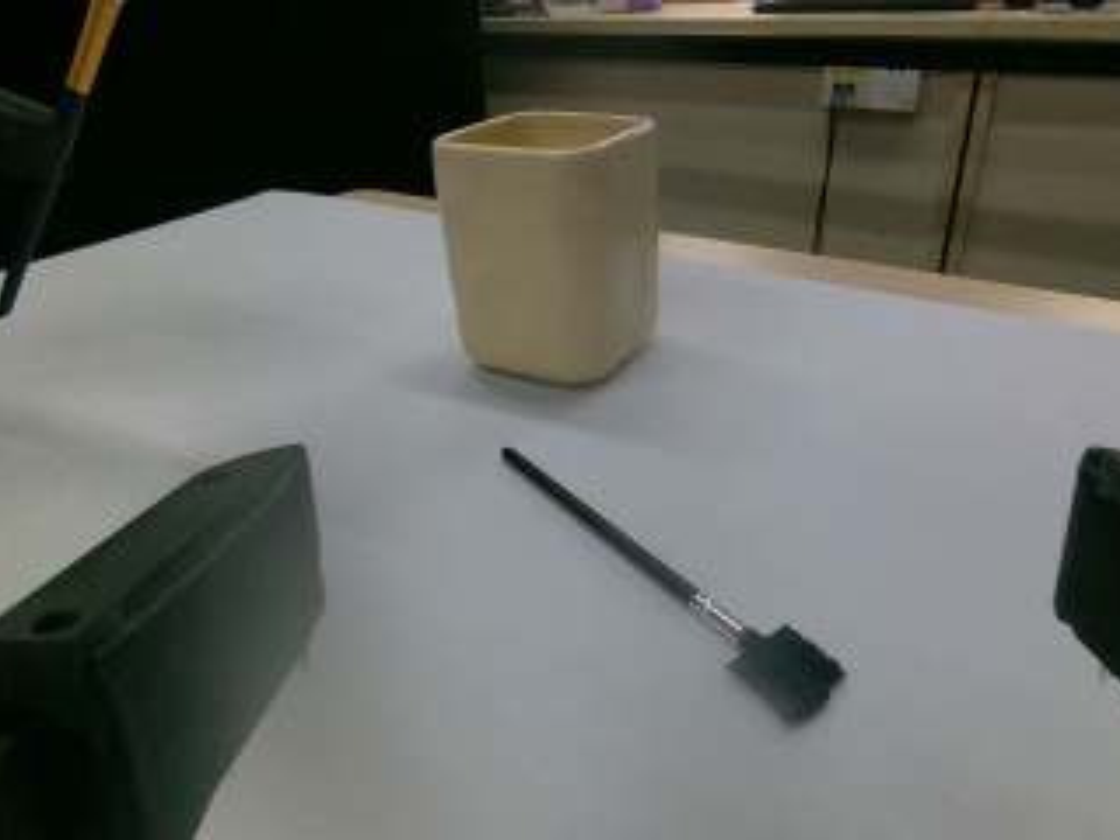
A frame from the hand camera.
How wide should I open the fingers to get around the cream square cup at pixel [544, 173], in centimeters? I'd put it at 9.7 centimeters.
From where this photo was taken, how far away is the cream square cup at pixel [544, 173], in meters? About 0.302 meters from the camera.
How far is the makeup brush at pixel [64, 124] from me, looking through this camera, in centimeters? 28.2 centimeters, roughly.
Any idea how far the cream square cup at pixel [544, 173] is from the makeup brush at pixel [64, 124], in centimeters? Roughly 18.0 centimeters.
